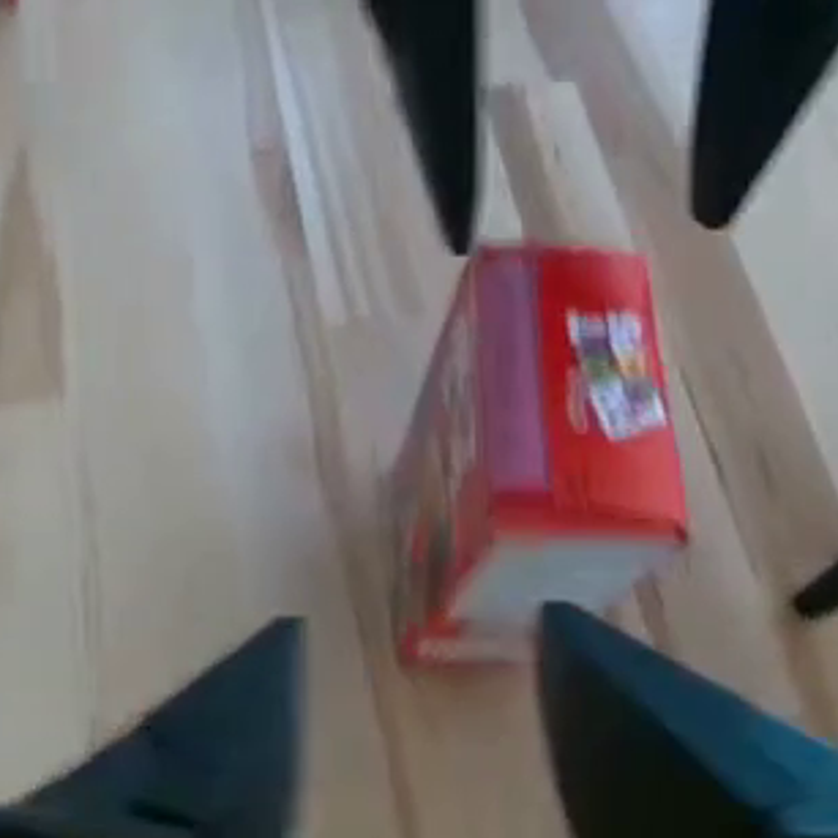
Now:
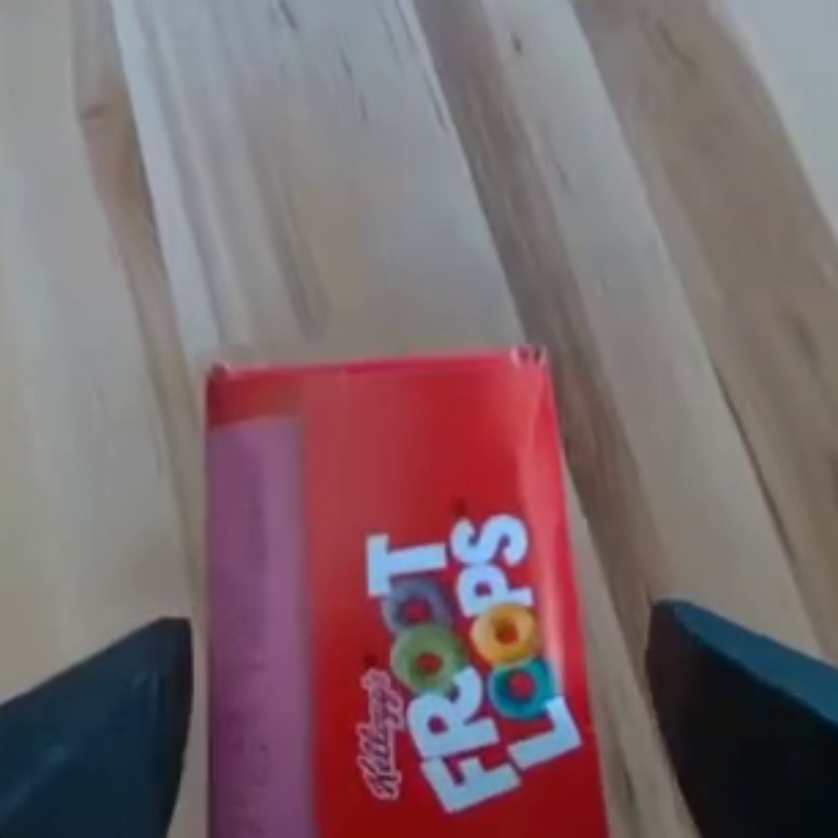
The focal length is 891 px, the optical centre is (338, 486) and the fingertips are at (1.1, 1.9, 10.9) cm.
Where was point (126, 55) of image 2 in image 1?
[286, 121]
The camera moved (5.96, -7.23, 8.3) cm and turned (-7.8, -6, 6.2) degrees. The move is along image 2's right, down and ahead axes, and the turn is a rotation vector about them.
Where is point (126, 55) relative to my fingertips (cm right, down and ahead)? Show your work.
Match in image 1: (286, 121)
Lens distortion: small
Without the rotation = (286, 121) rotated by (7.8, 6, -6.2) degrees = (330, -25)
Disparity in x = 330 − 126 = 204 px
Pixels from centre = 330 − 338 = -8 px
Depth = (focal length × move right − pixels from centre × move ahead) / disparity = (891 × 5.96 − (-8) × 8.3) / 204 = (5310.36 − (-66.4)) / 204 = 5376.76 / 204 = 26.4 cm
Right of the camera = (x − centre x) × depth / focal length = (126 − 338) × 26.4 / 891 = -6.3 cm
Down from the camera = (y − centre y) × depth / focal length = (55 − 486) × 26.4 / 891 = -12.8 cm
Offset = (right, down, depth) − fingertips = (-6.3, -12.8, 26.4) − (1.1, 1.9, 10.9) = (-7.4, -14.7, 15.5) cm
Between the fingers? no
